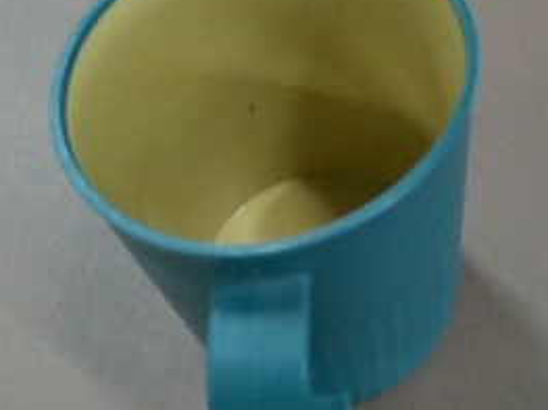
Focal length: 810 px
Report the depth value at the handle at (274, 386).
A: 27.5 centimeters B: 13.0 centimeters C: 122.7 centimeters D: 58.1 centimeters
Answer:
B
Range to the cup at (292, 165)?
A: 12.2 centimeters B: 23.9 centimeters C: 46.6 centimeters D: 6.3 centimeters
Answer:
B
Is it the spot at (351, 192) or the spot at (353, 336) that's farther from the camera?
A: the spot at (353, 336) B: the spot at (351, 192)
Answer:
B
